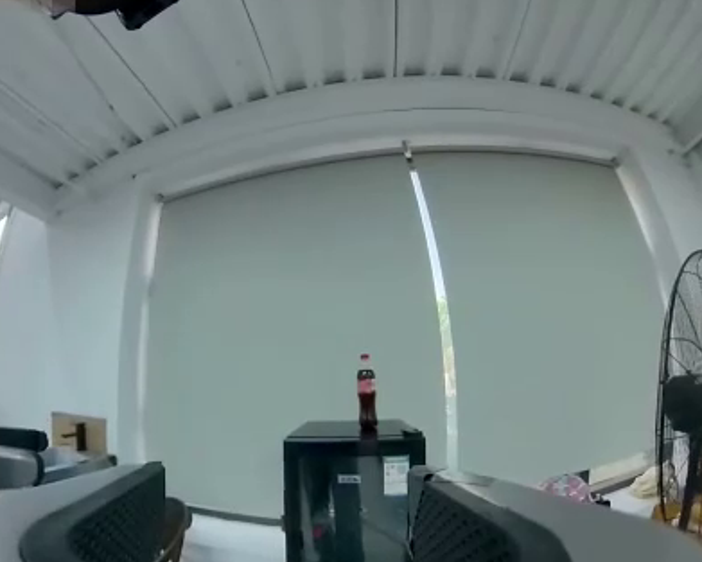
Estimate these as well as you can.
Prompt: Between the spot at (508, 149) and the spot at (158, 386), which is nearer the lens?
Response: spot at (158, 386)

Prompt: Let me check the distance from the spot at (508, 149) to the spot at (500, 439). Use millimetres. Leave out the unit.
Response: 1672

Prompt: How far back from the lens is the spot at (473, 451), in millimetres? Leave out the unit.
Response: 1115

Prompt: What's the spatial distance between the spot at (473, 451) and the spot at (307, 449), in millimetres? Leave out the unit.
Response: 932

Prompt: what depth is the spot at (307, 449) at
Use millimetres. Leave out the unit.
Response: 604

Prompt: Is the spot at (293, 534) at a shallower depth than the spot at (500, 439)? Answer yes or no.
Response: yes

